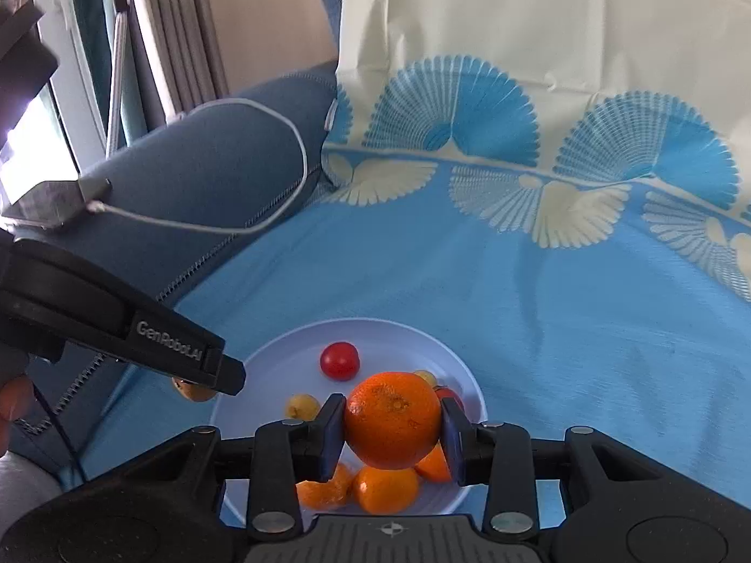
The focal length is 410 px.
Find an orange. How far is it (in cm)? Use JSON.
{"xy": [393, 412], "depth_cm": 12.1}
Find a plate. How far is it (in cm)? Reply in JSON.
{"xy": [284, 368], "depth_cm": 32.0}
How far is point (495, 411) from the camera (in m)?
0.290
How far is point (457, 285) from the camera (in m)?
0.391
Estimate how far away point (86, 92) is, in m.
0.717
